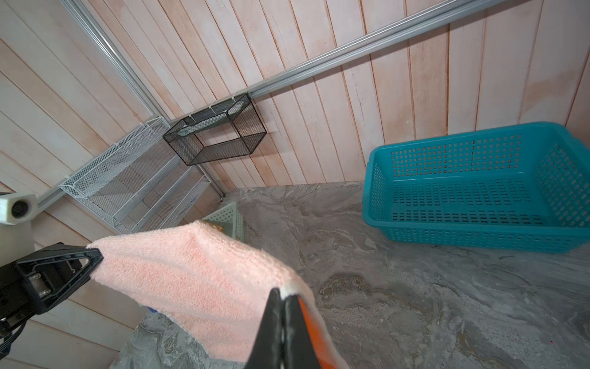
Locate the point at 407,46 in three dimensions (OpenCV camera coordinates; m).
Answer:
(0.265, -0.264, 0.432)

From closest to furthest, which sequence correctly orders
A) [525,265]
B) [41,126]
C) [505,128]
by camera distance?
[525,265], [505,128], [41,126]

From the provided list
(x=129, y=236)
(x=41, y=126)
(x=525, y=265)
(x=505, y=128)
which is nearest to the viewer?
(x=129, y=236)

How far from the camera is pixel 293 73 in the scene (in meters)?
0.527

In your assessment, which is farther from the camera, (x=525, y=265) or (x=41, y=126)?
(x=41, y=126)

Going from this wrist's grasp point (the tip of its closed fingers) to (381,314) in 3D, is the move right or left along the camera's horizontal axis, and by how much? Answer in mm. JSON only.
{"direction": "right", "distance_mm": 200}

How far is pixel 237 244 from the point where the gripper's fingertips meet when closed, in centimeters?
5.9

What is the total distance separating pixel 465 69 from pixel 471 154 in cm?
19.1

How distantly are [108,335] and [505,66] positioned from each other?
1238mm

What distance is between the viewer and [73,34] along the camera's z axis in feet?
2.145

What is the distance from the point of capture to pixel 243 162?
0.871 meters

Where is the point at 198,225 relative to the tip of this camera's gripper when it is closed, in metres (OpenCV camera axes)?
(-0.072, -0.013, 0.088)

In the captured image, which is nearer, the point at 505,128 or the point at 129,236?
the point at 129,236

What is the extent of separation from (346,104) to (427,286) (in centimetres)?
43.4

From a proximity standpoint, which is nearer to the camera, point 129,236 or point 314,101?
point 129,236

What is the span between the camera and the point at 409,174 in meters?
0.587

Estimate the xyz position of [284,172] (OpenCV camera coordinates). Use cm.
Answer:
(1.2, -3.1, 81.7)

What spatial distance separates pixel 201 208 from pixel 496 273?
97.8cm

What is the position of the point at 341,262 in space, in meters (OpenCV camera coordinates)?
(0.151, 0.192, 0.517)

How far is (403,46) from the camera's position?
43.3 centimetres

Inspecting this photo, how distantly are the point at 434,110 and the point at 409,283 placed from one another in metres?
0.374

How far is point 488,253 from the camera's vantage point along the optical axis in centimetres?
40.0

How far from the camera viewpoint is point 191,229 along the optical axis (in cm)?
18.4

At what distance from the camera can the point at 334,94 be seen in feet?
1.814

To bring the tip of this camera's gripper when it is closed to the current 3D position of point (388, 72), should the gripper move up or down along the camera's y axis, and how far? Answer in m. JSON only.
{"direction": "up", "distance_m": 0.286}

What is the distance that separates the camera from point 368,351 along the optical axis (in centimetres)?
37.8

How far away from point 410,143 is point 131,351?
38.41 inches
